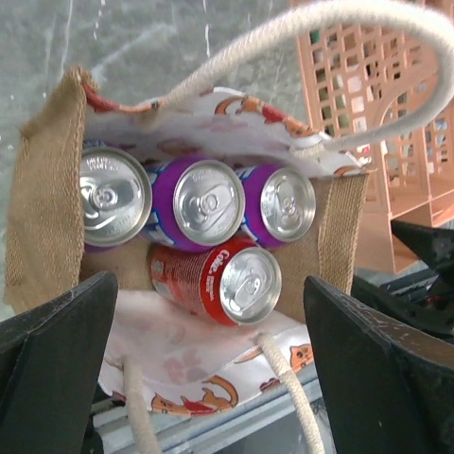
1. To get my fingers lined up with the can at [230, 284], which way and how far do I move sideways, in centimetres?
1.0 centimetres to the right
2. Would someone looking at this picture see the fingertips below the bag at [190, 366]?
no
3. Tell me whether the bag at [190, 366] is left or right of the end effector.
left
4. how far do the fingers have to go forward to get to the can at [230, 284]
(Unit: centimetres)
5.0 centimetres
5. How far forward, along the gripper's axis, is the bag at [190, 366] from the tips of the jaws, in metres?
0.012 metres
